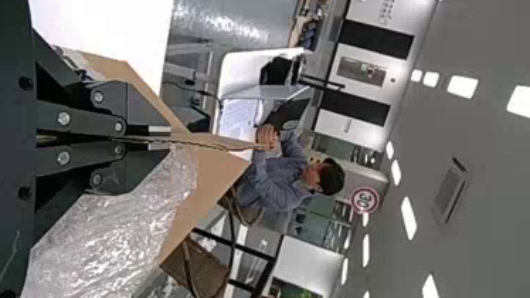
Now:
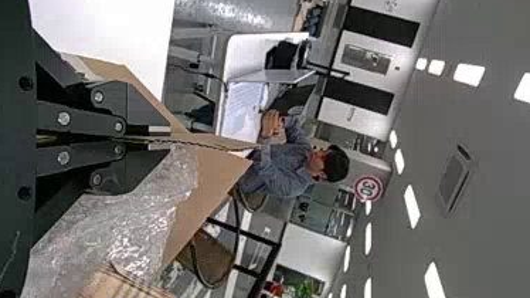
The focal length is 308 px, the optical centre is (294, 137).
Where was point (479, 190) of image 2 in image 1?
[475, 202]
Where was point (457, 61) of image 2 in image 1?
[451, 73]
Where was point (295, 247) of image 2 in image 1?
[292, 260]
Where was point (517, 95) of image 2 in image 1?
[510, 108]
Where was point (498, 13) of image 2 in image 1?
[489, 27]
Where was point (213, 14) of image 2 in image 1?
[209, 30]
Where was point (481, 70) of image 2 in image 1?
[474, 82]
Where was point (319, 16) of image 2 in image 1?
[315, 30]
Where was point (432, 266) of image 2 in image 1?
[430, 278]
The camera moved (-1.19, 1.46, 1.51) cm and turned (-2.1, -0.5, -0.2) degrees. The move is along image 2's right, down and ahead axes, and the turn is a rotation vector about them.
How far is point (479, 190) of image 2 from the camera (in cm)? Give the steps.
Match in image 1: (475, 202)
Lens distortion: small
Corrected for the turn = (475, 202) rotated by (2.1, 0.5, 0.2) degrees = (477, 191)
Parallax in x = 477 - 479 = -2 px, too small to triangulate
Estimated depth ≈ 336.0 cm
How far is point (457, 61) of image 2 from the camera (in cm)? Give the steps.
Match in image 1: (451, 73)
Lens distortion: small
Corrected for the turn = (451, 73) rotated by (2.1, 0.5, 0.2) degrees = (456, 61)
Parallax in x = 456 - 457 = -1 px, too small to triangulate
Estimated depth ≈ 554.6 cm
